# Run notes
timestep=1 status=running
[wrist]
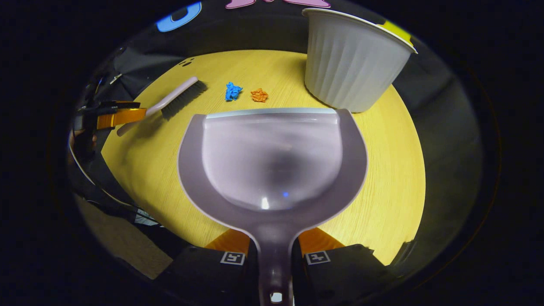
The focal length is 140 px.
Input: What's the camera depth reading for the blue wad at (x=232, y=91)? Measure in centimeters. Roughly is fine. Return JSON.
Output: {"estimate_cm": 28}
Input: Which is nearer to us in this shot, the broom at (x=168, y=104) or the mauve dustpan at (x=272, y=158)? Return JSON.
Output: {"estimate": "mauve dustpan"}
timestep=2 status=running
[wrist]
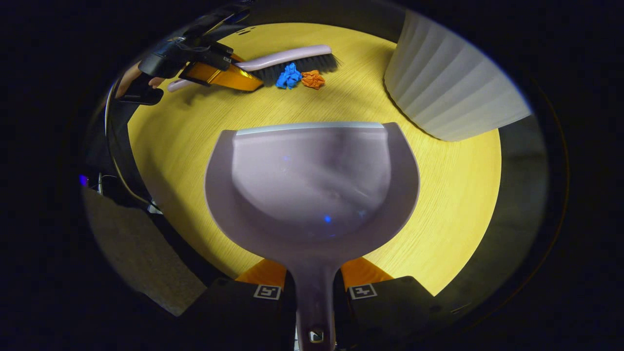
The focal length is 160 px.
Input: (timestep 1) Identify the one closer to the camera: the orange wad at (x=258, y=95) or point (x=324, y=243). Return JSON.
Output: {"estimate": "point (x=324, y=243)"}
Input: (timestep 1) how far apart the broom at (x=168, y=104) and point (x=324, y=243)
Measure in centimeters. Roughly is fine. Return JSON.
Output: {"estimate_cm": 41}
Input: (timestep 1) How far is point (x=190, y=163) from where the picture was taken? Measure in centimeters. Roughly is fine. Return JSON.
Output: {"estimate_cm": 15}
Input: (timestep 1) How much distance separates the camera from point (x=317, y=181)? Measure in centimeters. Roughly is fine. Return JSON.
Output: {"estimate_cm": 15}
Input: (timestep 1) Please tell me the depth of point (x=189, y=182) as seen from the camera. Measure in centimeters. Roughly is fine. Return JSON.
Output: {"estimate_cm": 13}
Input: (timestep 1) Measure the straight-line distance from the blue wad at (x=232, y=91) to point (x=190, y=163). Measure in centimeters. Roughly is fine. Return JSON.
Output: {"estimate_cm": 22}
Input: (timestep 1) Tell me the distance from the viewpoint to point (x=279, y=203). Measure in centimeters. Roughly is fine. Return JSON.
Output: {"estimate_cm": 15}
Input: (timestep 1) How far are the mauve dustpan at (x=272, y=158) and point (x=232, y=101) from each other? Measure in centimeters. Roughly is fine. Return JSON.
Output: {"estimate_cm": 21}
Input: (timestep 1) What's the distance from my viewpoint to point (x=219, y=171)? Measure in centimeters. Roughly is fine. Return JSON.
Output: {"estimate_cm": 17}
